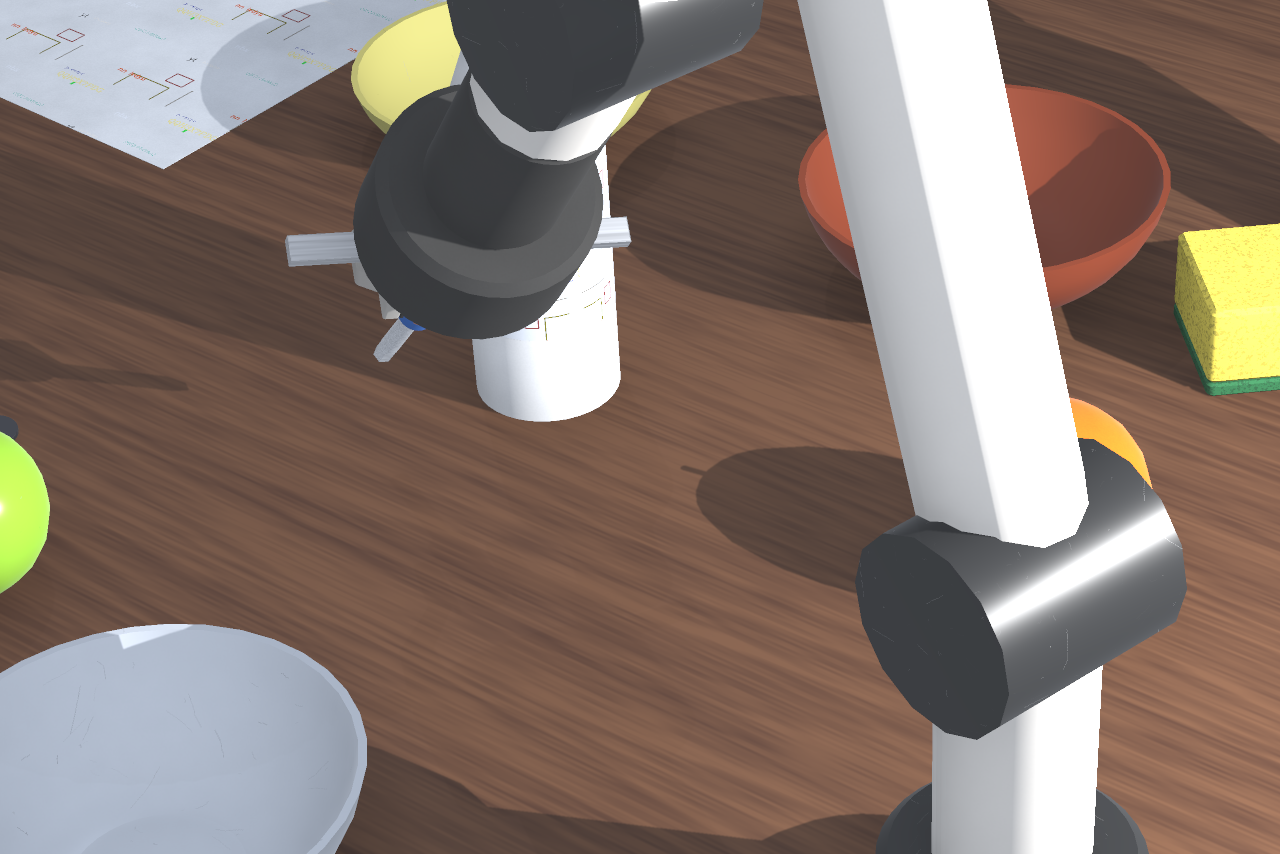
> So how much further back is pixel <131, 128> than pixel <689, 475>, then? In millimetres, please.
246
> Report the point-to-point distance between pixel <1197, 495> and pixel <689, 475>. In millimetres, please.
199
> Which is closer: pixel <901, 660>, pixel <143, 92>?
pixel <901, 660>
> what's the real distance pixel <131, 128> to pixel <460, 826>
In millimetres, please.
523
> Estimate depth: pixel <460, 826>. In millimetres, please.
1047
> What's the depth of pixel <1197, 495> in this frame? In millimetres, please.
1177
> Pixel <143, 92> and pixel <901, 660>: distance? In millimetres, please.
691
